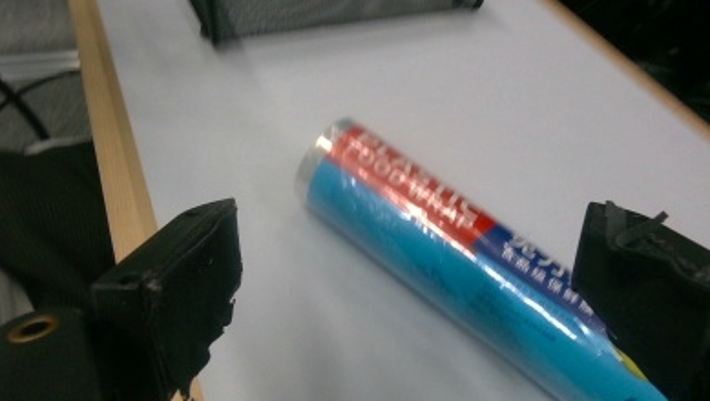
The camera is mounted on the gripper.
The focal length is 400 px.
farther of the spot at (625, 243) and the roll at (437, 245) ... roll at (437, 245)
